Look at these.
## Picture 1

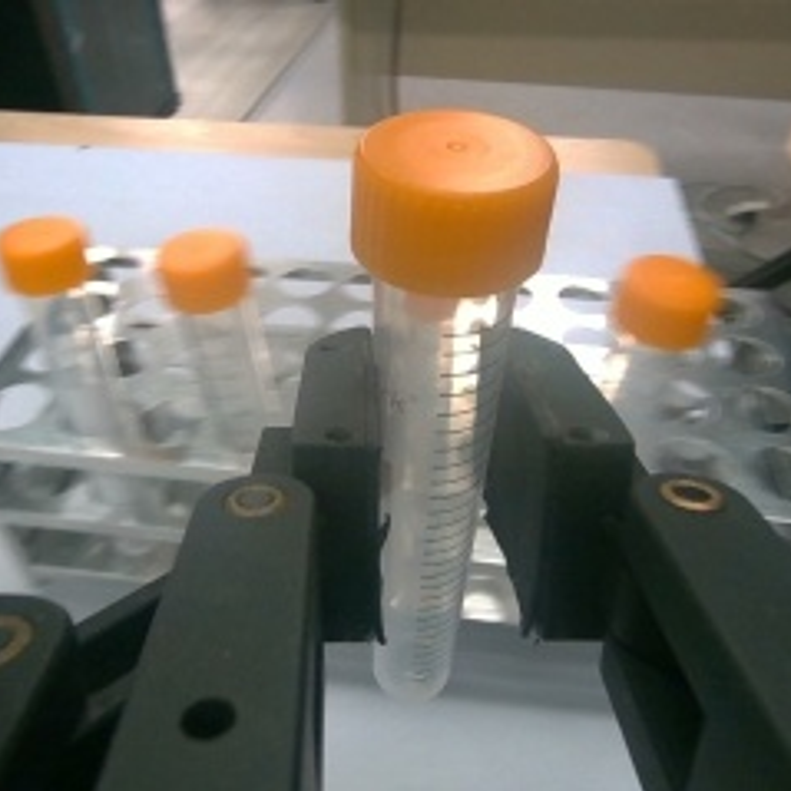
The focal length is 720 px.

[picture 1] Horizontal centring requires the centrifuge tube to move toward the right.
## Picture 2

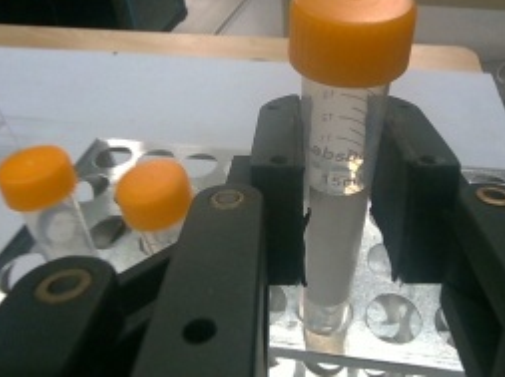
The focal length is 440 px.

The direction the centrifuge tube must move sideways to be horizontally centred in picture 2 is left.
